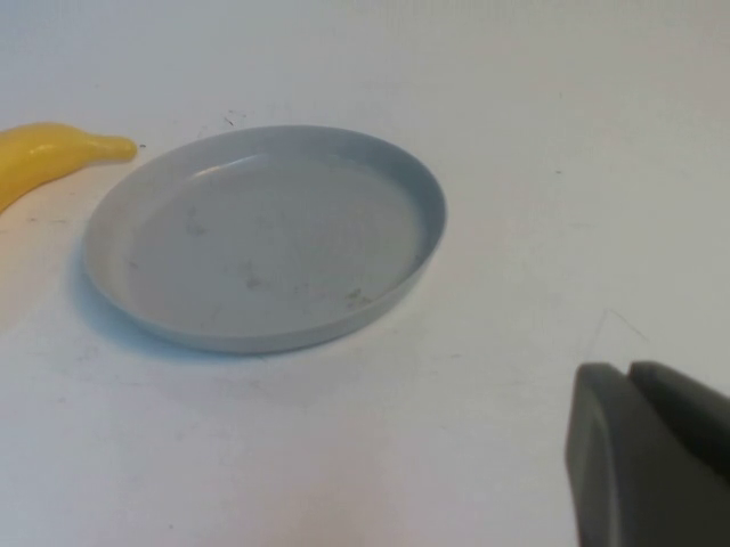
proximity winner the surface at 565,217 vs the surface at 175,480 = the surface at 175,480
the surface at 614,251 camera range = 35 centimetres
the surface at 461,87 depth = 50 centimetres
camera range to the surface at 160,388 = 29 centimetres
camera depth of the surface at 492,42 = 55 centimetres
